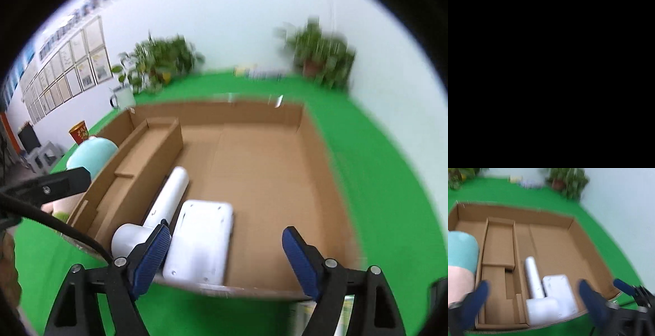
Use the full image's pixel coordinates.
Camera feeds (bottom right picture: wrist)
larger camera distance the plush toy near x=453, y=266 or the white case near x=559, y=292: white case
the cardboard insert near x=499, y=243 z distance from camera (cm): 29
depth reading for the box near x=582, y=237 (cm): 47
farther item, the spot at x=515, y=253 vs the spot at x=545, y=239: spot at x=545, y=239
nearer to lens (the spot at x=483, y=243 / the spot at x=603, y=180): spot at x=483, y=243
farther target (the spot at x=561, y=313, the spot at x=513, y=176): spot at x=513, y=176
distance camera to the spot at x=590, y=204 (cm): 100
